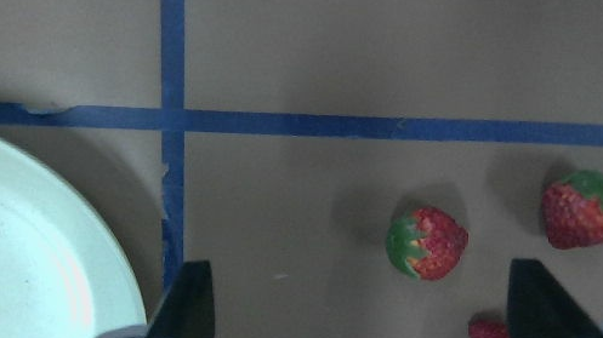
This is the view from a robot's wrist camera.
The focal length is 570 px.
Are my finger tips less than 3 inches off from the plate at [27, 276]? No.
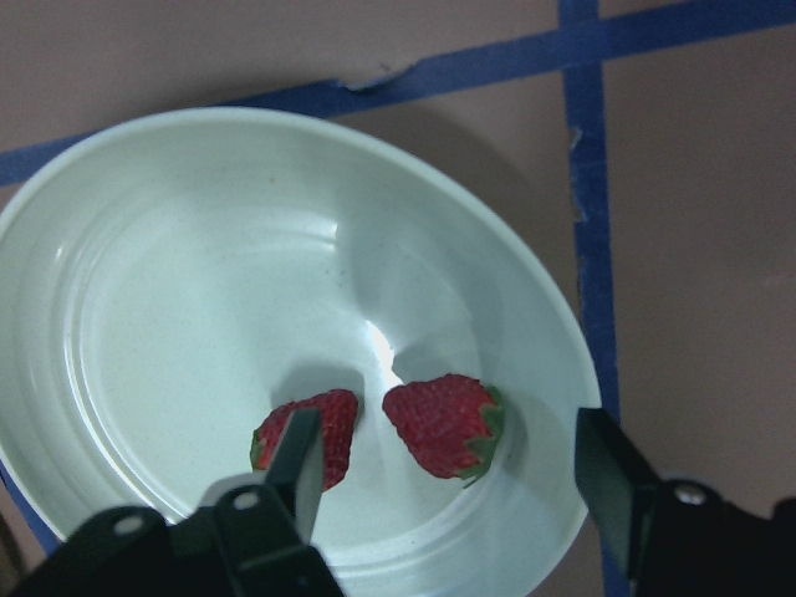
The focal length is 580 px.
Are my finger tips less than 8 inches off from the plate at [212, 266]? Yes.
